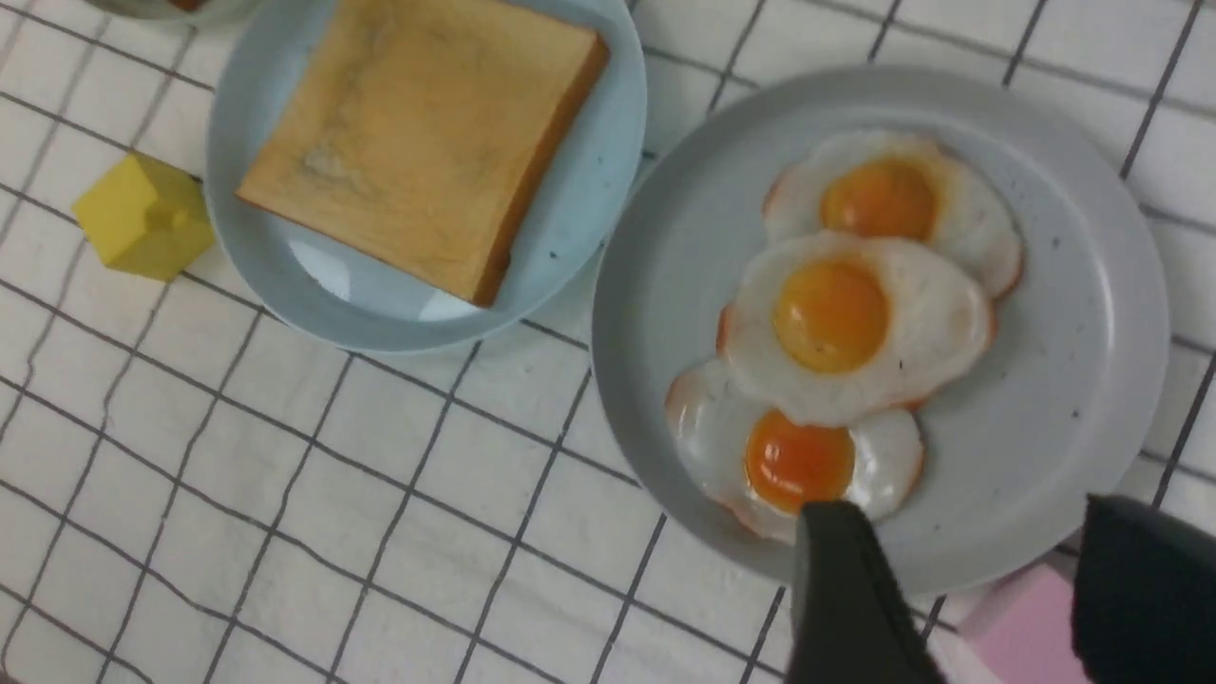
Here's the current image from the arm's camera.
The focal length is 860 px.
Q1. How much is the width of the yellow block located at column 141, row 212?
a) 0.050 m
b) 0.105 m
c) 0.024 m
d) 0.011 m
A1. a) 0.050 m

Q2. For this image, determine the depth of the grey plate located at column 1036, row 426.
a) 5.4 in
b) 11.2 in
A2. b) 11.2 in

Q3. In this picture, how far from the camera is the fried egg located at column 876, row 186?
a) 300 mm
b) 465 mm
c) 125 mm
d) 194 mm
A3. a) 300 mm

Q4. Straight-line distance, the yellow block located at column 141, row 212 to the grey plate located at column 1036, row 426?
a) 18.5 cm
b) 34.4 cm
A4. b) 34.4 cm

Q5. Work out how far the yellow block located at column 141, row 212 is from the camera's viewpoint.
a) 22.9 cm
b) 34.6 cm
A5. b) 34.6 cm

